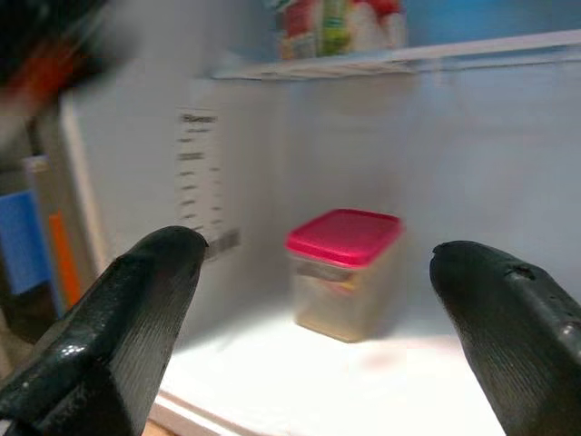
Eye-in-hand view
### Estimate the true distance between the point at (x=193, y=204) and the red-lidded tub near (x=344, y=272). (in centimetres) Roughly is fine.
12 cm

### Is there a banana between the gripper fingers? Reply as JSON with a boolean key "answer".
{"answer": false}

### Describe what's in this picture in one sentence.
A gripper with two black fingers is reaching into a white fridge-like compartment, where a clear container with a pinkish-red lid sits below a shelf holding some colourful packaging.

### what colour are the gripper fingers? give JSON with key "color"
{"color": "black"}

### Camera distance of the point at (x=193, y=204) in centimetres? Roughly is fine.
27 cm

